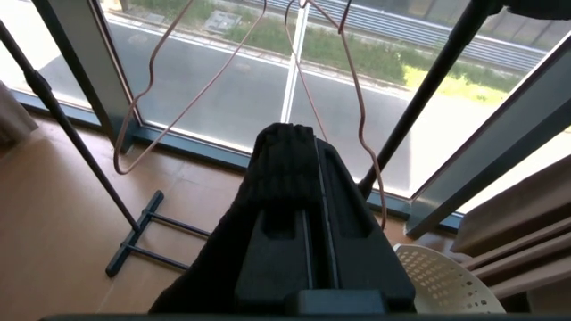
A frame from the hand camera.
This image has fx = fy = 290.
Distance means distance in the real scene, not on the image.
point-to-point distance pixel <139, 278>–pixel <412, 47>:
1277 millimeters
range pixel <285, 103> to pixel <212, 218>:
612 millimeters
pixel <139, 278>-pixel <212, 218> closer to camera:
pixel <139, 278>
